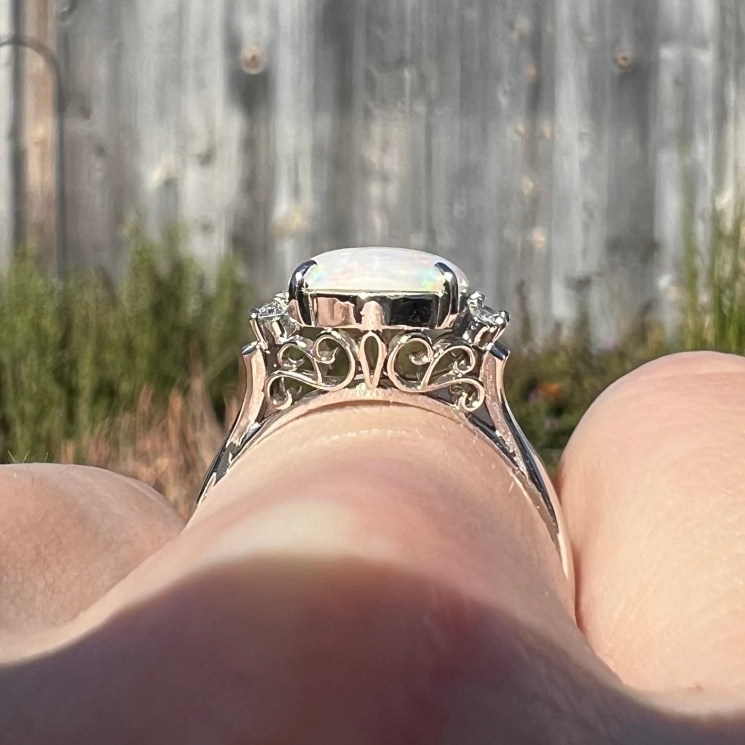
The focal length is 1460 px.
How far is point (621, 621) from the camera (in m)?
0.070
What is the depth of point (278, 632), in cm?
5.8
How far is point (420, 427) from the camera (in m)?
0.078
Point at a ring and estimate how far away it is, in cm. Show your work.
Position in the image: (381, 354)
Edges: (253, 310), (545, 470)
Size in the image = √((545 - 253)² + (470 - 310)²) = 333 px
Physical size ≈ 1.9 cm
Depth = focal length × physical size / size in the image = 1460 × 1.9 / 333 = 8.3 cm
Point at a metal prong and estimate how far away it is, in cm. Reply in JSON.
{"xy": [301, 291], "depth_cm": 8.0}
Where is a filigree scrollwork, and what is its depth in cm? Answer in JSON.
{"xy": [436, 368], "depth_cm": 8.6}
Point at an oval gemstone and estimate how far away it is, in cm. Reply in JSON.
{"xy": [378, 272], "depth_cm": 7.9}
